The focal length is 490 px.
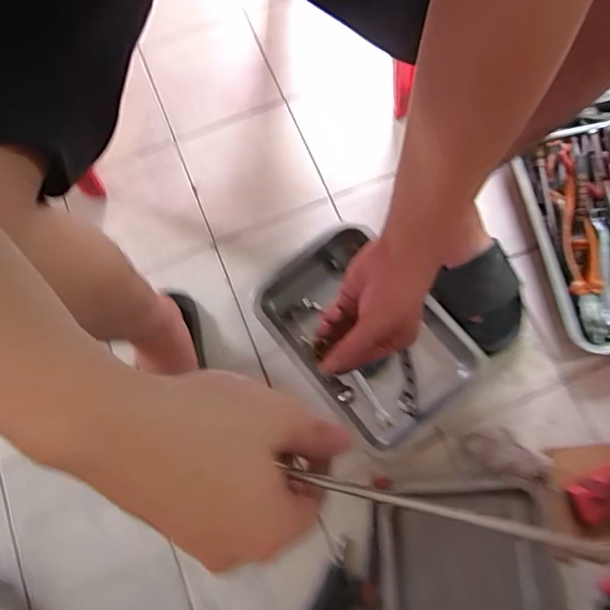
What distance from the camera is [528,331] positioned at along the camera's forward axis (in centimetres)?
73.3

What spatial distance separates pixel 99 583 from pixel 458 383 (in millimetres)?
560

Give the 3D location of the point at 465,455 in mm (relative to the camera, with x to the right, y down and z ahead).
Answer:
(226, 210, 685)

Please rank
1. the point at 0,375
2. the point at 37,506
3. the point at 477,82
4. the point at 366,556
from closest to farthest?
the point at 0,375, the point at 477,82, the point at 366,556, the point at 37,506

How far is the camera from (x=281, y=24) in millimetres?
886

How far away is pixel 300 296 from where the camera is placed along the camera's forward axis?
75.2 centimetres

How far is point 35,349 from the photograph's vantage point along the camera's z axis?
0.605 feet

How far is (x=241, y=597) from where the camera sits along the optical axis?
668 mm

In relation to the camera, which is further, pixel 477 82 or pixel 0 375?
pixel 477 82

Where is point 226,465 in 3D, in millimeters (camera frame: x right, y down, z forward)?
(-32, 66, 205)

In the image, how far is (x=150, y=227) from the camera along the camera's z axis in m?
0.791

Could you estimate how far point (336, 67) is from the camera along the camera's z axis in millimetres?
865

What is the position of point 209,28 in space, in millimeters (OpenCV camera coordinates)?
(-170, -495, 886)

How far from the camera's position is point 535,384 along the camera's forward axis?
72.6 centimetres

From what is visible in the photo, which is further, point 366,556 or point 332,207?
point 332,207

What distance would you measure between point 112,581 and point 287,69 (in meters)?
0.838

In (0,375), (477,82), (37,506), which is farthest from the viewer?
(37,506)

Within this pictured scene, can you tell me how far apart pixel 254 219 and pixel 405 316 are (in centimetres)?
46.0

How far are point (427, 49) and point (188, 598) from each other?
700 millimetres

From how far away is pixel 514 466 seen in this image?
660mm

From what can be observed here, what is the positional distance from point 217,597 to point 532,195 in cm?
72.9

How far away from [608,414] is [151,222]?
0.744 metres

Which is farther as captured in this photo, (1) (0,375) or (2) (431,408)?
(2) (431,408)
